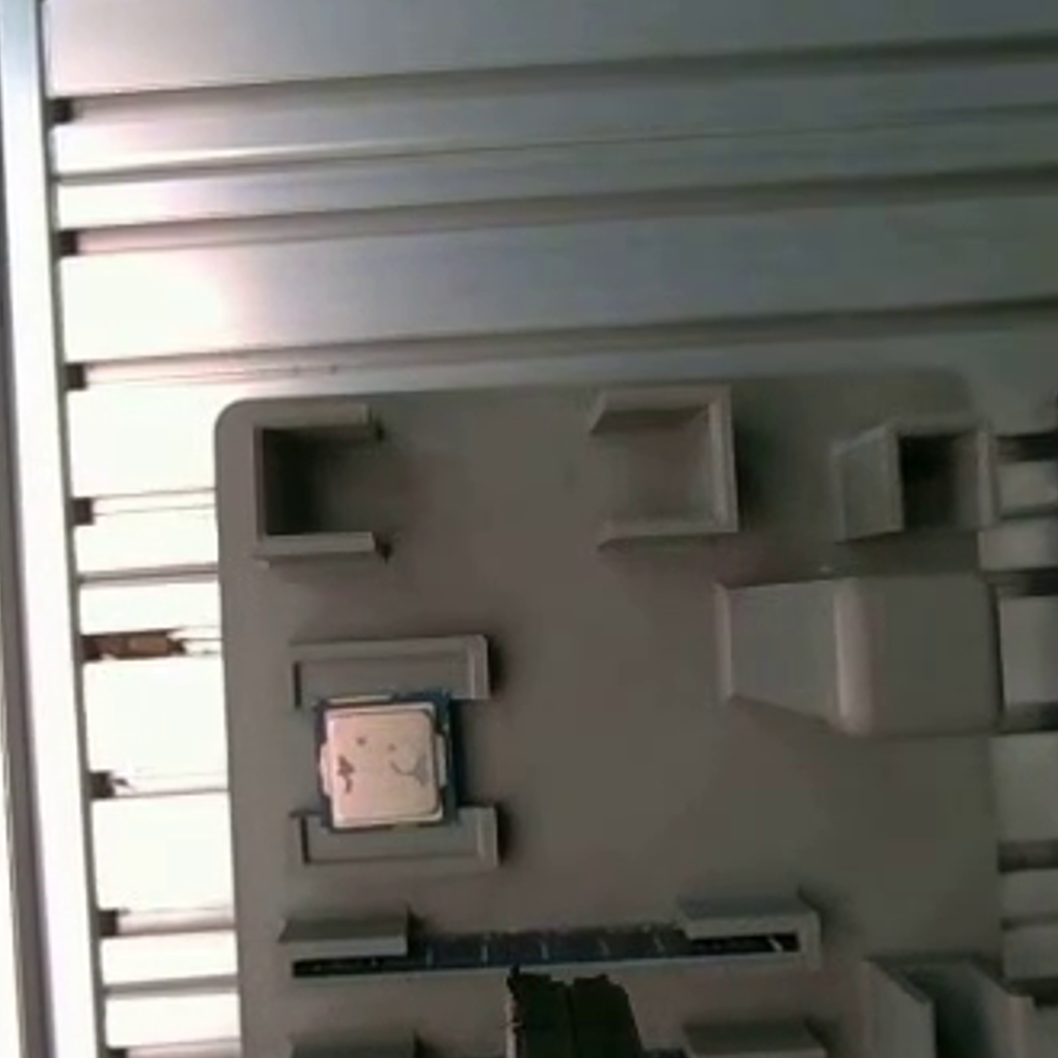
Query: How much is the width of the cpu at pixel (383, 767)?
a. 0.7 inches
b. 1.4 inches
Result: b
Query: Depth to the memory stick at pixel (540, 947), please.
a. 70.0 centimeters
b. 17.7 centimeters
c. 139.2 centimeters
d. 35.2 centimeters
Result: d
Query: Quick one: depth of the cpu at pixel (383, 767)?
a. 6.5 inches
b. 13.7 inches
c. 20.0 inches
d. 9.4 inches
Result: b
